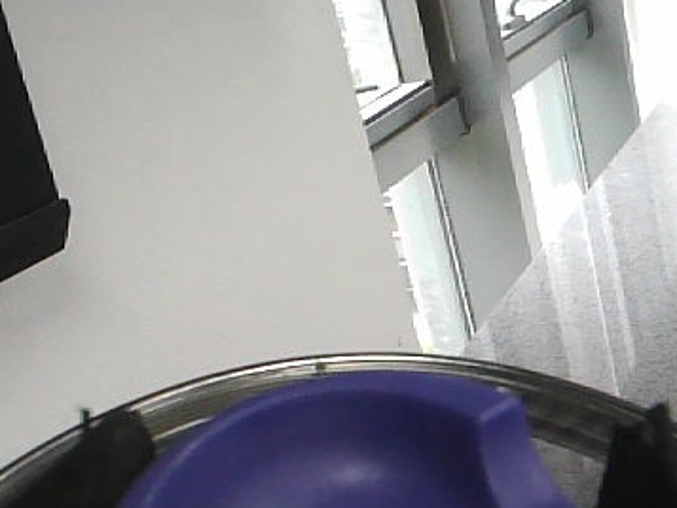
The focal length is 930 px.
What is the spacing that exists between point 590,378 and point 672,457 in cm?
74.1

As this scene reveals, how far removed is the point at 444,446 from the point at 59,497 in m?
0.04

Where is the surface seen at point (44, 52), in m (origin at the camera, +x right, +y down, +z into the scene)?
(-0.150, -0.103, 0.481)

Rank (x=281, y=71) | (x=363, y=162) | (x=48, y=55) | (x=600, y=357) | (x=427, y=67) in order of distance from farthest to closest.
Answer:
(x=427, y=67) → (x=600, y=357) → (x=363, y=162) → (x=281, y=71) → (x=48, y=55)

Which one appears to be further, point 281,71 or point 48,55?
point 281,71

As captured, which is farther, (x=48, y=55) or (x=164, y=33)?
(x=164, y=33)

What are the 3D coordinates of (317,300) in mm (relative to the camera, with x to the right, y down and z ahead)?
(-15, 35, 700)

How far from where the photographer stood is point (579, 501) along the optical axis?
0.823 ft

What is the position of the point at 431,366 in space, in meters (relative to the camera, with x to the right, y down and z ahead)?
(0.020, 0.024, 0.195)

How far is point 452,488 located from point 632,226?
1.06 metres

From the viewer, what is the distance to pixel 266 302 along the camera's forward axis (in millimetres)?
647

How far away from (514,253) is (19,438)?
1361 mm

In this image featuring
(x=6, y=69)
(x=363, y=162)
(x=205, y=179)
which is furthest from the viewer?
(x=363, y=162)

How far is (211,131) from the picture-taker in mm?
593

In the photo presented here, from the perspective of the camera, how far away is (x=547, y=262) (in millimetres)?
1058

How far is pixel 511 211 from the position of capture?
1.71 metres

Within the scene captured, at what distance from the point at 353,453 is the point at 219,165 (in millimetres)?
514

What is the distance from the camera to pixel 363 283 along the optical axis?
0.76 meters

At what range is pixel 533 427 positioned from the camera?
0.16m

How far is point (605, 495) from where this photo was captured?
0.10 meters

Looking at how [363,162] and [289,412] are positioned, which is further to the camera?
[363,162]

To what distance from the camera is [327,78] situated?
706 mm

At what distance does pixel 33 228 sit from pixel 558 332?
606 millimetres
